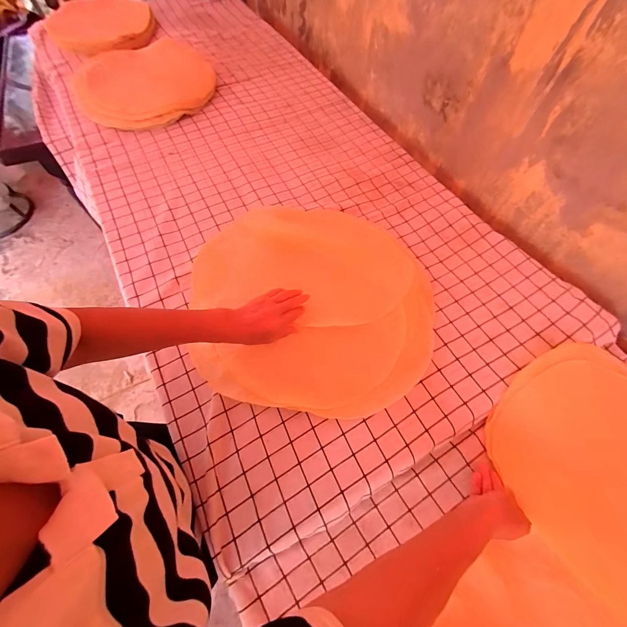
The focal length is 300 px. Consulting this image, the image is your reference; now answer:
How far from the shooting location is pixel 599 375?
0.535 metres

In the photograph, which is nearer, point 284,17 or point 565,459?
point 565,459

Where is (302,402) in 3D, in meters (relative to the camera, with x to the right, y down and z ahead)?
(-0.018, 0.145, 0.490)

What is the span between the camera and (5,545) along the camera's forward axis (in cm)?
16.7

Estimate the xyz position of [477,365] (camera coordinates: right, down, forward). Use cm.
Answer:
(29.9, 9.5, 54.4)

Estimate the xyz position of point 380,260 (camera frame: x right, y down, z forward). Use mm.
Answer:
(138, -109, 612)

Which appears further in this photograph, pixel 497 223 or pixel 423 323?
pixel 497 223

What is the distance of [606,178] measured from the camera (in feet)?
1.788

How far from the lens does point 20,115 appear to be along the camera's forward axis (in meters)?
1.114

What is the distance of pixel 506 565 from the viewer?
1.449 feet

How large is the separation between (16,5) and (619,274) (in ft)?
9.462

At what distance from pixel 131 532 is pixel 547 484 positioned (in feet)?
1.935

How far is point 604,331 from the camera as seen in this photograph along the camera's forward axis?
561mm

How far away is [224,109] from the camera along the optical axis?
90.7cm

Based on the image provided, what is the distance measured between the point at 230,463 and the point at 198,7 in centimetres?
169.0

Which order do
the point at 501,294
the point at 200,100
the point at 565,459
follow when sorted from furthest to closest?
the point at 200,100, the point at 501,294, the point at 565,459

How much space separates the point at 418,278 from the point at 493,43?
20.03 inches

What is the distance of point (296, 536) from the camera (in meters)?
0.434

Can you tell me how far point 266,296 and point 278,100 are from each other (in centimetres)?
77.5

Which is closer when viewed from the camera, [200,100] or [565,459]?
[565,459]

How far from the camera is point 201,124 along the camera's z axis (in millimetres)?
871

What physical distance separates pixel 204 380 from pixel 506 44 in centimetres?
87.9

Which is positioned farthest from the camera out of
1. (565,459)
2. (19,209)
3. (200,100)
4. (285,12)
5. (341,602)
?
(19,209)
